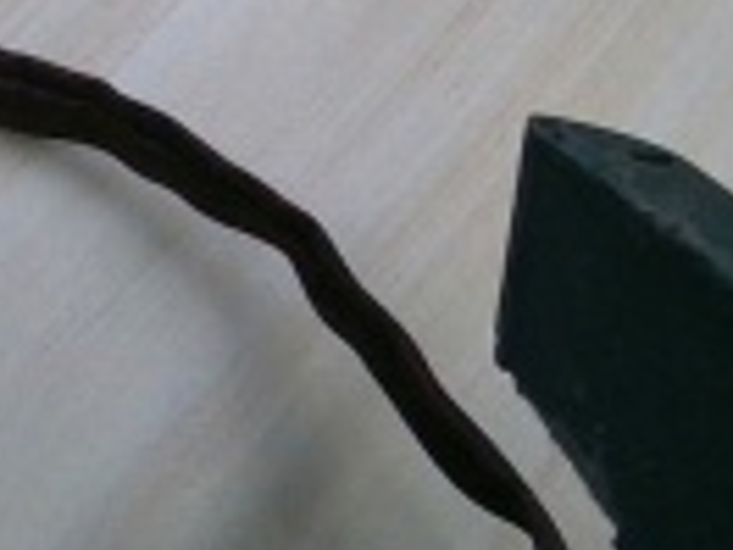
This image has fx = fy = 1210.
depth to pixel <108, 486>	15.9 centimetres
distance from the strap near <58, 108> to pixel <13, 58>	1.2 centimetres
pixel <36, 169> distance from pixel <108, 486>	4.9 centimetres
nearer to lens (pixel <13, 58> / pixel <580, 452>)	Pixel <580, 452>
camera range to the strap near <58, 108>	17.5 centimetres
